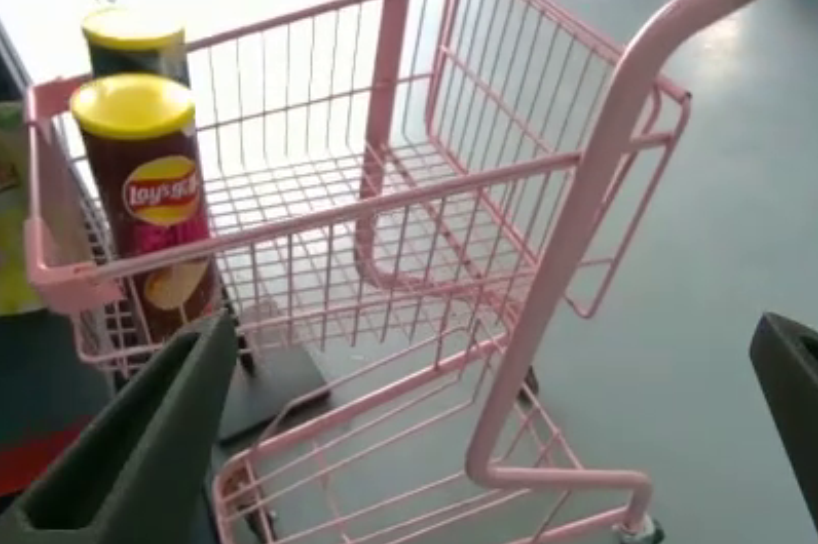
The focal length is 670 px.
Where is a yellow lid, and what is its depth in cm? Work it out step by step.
Location: (134, 107)
Endpoints: (70, 106), (194, 106)
Apparent size = 194 - 70 = 124 px
True size ≈ 6.8 cm
Distance = focal length * true size / apparent size = 670 * 6.8 / 124 = 36.7 cm
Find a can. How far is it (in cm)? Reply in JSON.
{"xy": [134, 35], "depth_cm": 46.5}
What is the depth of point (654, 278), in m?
1.46
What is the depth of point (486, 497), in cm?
105.7
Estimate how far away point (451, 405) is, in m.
1.23
